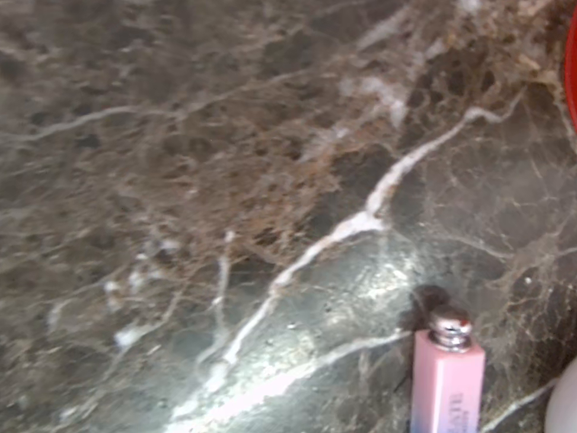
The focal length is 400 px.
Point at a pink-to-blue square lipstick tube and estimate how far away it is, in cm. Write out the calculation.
Position in the image: (447, 351)
Endpoints: (412, 414), (477, 419)
Size in pixels = √((477 − 412)² + (419 − 414)²) = 65 px
Real size ≈ 2.4 cm
Depth = focal length × real size ÷ size in pixels = 400 × 2.4 ÷ 65 = 14.8 cm
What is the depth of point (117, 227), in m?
0.129
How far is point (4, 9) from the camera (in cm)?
11.2
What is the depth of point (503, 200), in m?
0.157
